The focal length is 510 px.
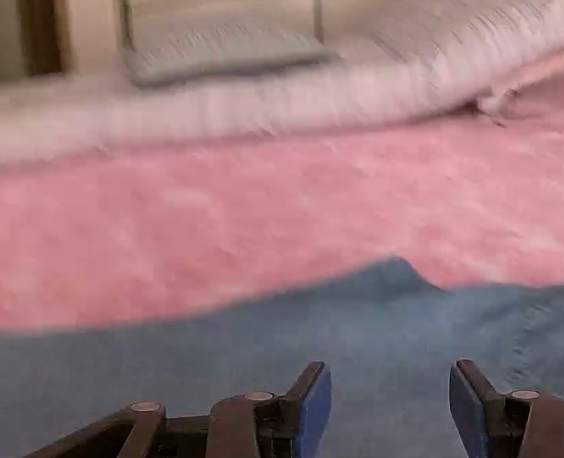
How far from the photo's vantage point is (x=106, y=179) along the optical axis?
2.802ft

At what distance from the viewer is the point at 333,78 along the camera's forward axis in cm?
92.2

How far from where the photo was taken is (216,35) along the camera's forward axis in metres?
1.043

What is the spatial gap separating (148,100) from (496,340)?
31.57 inches

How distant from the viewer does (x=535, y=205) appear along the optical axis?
2.038ft

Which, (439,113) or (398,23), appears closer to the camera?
(439,113)

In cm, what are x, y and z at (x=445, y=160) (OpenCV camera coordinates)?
(25.3, -11.0, 78.2)

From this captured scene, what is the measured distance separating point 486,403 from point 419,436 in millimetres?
223

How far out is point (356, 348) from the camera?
1.219ft

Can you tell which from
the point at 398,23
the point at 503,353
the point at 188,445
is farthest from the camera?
the point at 398,23

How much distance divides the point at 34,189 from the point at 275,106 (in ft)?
1.512

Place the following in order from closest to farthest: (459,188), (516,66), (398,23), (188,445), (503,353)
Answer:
1. (188,445)
2. (503,353)
3. (459,188)
4. (516,66)
5. (398,23)

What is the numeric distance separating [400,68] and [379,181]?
0.293 m

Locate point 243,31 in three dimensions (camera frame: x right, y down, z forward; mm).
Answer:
(-93, -421, 1064)

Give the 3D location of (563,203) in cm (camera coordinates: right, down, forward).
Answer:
(36.9, -3.7, 61.6)

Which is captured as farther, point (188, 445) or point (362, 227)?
point (362, 227)

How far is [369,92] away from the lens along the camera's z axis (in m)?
0.909

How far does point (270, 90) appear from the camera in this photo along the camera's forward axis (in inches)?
36.75

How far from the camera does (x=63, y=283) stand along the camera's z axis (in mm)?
561

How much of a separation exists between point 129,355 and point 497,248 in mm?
394

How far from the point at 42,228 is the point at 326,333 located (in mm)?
508

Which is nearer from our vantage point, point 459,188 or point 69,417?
point 69,417

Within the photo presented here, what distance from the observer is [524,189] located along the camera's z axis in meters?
0.665
